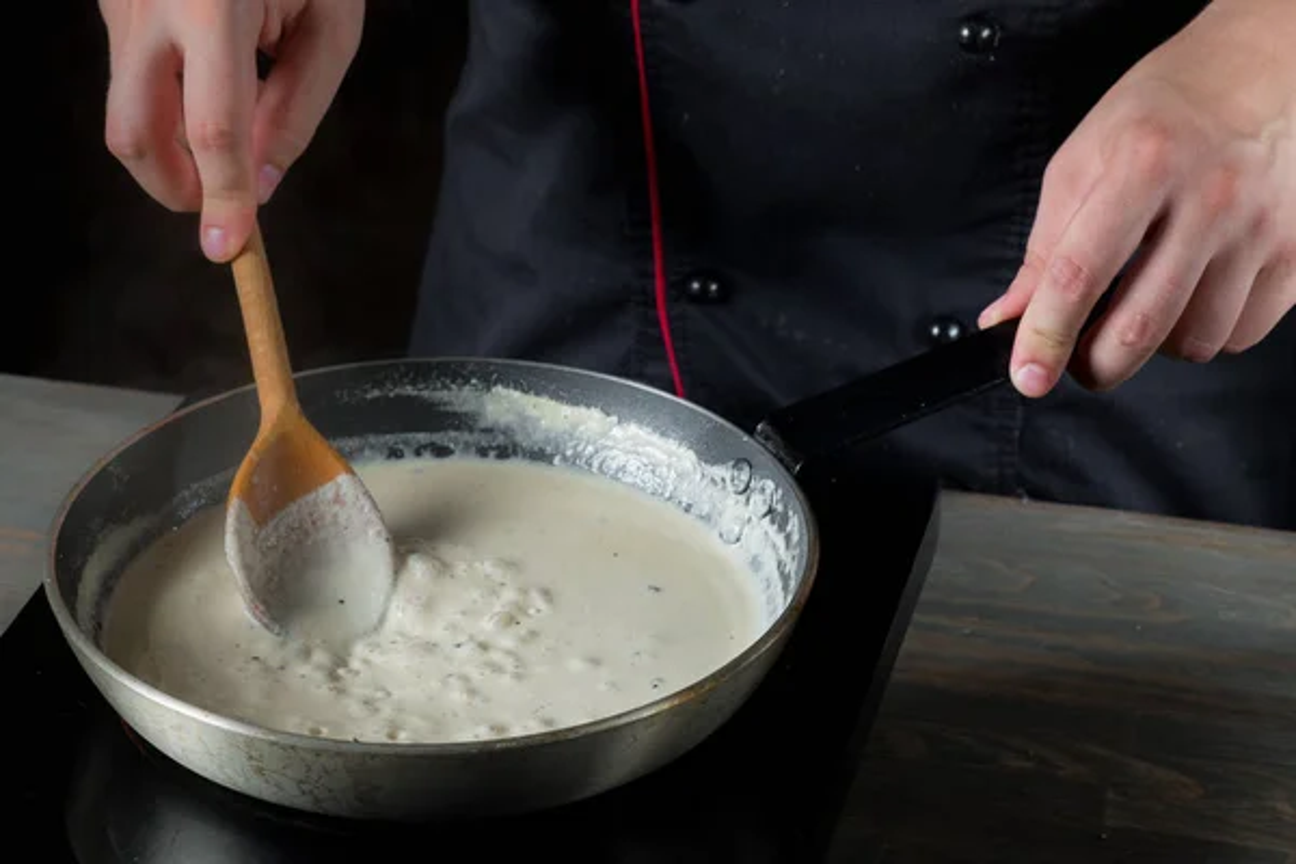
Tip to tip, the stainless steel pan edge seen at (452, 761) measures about 22.2cm.
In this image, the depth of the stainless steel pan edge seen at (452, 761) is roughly 81.3cm.
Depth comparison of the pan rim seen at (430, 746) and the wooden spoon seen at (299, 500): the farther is the wooden spoon.
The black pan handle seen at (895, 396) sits 95.6cm from the camera.
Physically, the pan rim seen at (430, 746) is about 24.7cm in length.
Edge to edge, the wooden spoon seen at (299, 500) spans 5.2cm.
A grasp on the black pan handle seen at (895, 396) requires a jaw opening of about 2.0cm.
